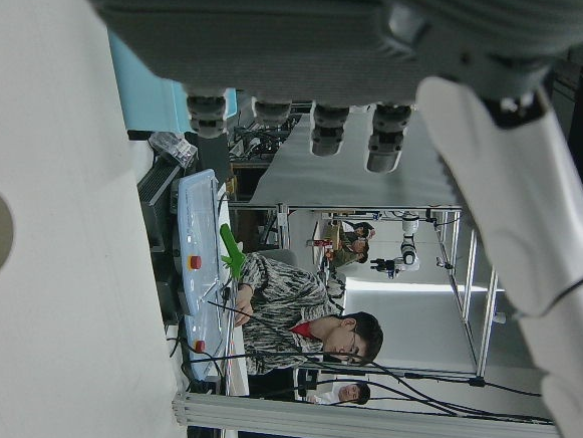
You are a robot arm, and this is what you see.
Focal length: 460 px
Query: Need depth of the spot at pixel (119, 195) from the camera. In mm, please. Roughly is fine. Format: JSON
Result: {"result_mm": 730}
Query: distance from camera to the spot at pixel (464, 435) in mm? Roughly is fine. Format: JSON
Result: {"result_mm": 839}
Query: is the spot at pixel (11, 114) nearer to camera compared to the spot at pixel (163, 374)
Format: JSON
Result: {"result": true}
